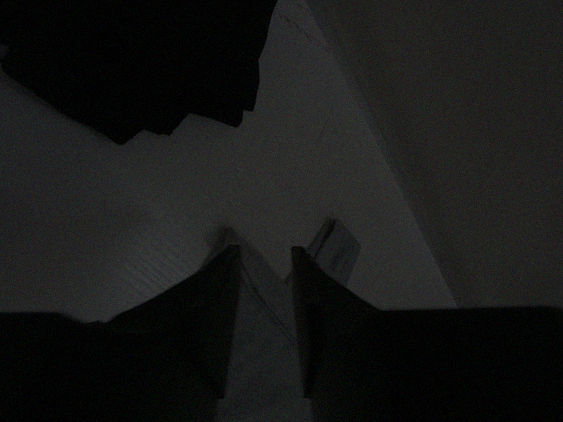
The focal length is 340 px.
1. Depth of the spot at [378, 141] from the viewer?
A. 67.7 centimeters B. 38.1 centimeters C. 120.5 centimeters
B
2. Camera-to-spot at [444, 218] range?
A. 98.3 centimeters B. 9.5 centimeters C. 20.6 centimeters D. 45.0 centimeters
D
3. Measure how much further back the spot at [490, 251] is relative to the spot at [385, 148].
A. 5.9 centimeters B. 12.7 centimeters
A
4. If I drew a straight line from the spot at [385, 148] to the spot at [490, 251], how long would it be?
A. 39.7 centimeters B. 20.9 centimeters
B
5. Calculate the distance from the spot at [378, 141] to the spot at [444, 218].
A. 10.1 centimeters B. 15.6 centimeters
B
